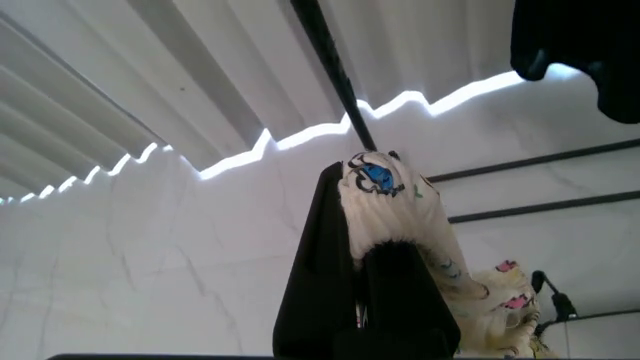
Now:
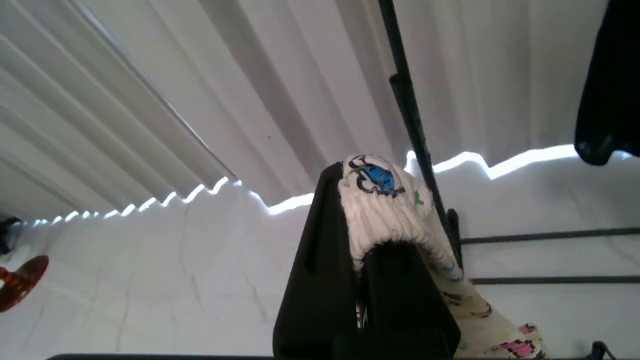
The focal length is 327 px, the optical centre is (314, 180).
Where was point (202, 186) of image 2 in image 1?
[128, 156]
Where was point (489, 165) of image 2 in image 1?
[430, 102]
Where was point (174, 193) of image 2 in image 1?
[98, 167]
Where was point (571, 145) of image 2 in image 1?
[511, 71]
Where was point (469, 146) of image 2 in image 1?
[409, 85]
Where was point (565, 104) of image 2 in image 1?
[504, 26]
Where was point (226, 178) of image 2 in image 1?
[155, 144]
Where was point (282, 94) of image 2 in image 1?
[191, 34]
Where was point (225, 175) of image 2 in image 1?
[153, 141]
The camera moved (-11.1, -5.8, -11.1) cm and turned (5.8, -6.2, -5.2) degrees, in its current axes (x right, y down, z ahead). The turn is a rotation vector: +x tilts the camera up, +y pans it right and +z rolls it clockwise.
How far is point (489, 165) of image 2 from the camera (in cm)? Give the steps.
In image 1: (430, 102)
Lens distortion: small
Without the rotation = (430, 102) rotated by (-5.8, 6.2, 5.2) degrees = (475, 146)
Disparity in y = 146 − 165 = -19 px
Pixels from centre = 146 − 180 = -34 px
Depth = (focal length × move down − pixels from centre × move ahead) ÷ disparity = (327 × (-5.8) − (-34) × (-11.1)) ÷ (-19) = (-1896.6 − 377.4) ÷ (-19) = -2274 ÷ (-19) = 119.7 cm
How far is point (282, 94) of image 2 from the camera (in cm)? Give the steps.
In image 1: (191, 34)
Lens distortion: small
Without the rotation = (191, 34) rotated by (-5.8, 6.2, 5.2) degrees = (245, 68)
Disparity in x = 245 − 282 = -37 px
Pixels from centre = 245 − 314 = -69 px
Depth = (focal length × move right − pixels from centre × move ahead) ÷ disparity = (327 × (-11.1) − (-69) × (-11.1)) ÷ (-37) = (-3629.7 − 765.9) ÷ (-37) = -4395.6 ÷ (-37) = 118.8 cm
